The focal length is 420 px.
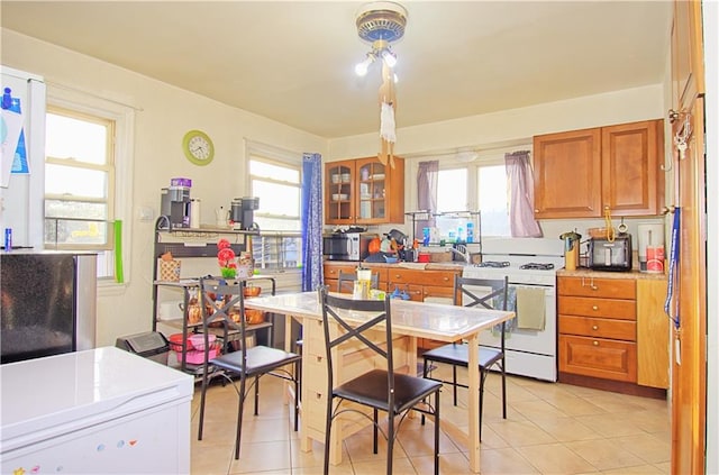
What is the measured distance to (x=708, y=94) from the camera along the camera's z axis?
1124 mm

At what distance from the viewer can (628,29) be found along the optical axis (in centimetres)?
261

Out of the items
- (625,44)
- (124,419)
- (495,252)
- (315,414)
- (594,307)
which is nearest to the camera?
(124,419)

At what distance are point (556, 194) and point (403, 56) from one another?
6.19 feet

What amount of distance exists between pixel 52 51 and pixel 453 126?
3521mm

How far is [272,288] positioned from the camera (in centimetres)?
402

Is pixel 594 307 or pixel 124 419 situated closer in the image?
pixel 124 419

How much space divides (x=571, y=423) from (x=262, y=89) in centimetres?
349

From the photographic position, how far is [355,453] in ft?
7.57

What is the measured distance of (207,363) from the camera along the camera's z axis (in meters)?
2.48

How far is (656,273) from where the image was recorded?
125 inches

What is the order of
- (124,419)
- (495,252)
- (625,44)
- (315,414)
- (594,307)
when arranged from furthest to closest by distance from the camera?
1. (495,252)
2. (594,307)
3. (625,44)
4. (315,414)
5. (124,419)

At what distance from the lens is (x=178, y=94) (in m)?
3.64

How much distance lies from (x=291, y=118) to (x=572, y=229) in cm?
307

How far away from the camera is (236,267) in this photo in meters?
3.65

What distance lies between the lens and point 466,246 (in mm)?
4566

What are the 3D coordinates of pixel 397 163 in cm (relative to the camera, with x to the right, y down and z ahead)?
(44, -88, 492)

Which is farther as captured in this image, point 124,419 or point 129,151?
point 129,151

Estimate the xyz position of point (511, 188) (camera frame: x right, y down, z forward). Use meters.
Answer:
(1.59, -0.52, 4.34)

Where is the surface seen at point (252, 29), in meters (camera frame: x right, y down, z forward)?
(-0.68, -1.32, 2.64)

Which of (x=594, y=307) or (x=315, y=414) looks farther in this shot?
(x=594, y=307)

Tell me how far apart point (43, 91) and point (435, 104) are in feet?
10.5

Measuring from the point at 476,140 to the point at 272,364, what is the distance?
10.2 feet
